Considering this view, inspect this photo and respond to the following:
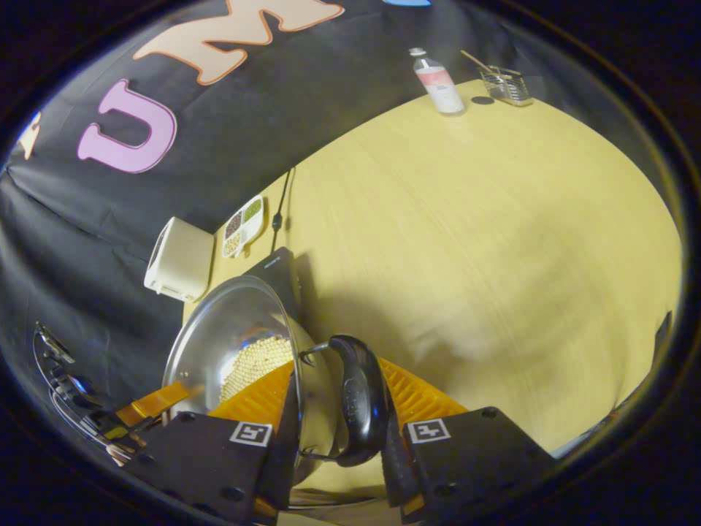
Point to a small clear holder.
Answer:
(507, 84)

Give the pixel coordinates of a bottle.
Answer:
(439,80)

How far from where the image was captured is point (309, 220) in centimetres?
44.3

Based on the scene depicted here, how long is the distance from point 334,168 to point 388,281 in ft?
1.074

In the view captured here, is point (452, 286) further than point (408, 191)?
No

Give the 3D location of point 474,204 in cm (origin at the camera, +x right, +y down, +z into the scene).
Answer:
(16.8, -8.9, 27.7)

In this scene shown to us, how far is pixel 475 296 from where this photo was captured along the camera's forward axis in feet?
0.775

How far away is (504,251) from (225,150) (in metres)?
0.586

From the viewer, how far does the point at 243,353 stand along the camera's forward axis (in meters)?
0.233

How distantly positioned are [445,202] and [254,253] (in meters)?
0.407

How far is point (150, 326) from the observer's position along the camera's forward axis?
562mm

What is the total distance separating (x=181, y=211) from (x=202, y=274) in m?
0.226

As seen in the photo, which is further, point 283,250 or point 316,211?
point 316,211

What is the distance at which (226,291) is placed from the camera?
0.226 meters

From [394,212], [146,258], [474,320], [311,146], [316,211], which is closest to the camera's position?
[474,320]

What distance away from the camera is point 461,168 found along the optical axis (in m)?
0.310

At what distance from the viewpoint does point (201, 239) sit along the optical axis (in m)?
0.580

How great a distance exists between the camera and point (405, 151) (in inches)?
15.29

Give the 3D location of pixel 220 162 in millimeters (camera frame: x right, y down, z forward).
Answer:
(-312, -283, 460)
